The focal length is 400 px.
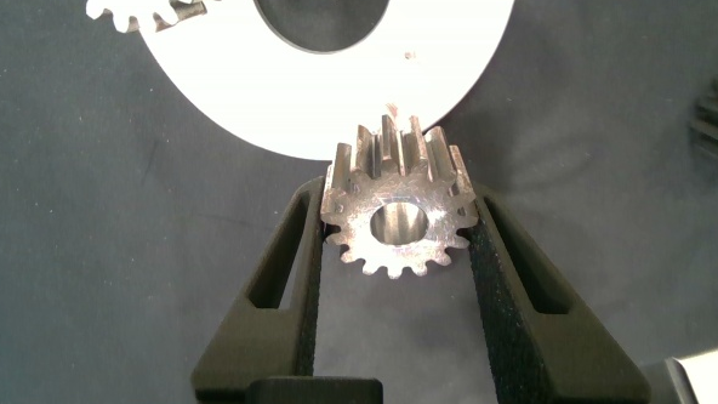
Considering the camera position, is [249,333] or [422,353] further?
[422,353]

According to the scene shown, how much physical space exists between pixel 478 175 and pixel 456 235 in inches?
3.52

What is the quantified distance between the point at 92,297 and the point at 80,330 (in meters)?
0.03

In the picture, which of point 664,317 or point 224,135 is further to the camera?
point 664,317

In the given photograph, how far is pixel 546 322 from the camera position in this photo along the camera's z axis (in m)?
0.07

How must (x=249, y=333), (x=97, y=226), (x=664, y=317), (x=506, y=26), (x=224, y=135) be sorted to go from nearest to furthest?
(x=249, y=333), (x=506, y=26), (x=224, y=135), (x=97, y=226), (x=664, y=317)

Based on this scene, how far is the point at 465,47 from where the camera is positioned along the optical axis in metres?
0.15

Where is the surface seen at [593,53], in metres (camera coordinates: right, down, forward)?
(0.097, -0.061, 0.162)

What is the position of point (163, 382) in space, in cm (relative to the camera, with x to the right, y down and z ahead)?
(-13.1, 12.1, 26.1)

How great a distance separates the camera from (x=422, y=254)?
111 mm

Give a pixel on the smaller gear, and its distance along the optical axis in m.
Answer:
(397, 217), 0.113 m

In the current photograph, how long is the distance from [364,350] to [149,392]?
0.498ft

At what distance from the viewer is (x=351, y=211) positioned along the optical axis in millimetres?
103

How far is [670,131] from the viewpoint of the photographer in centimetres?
18.0

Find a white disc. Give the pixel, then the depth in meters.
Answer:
[336, 60], 0.155 meters

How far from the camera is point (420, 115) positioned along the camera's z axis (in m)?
0.17

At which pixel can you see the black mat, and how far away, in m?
[93, 229], 0.199 m

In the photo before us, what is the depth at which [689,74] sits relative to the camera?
0.17 m

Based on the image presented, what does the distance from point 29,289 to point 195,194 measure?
121 millimetres

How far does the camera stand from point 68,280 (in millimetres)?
215
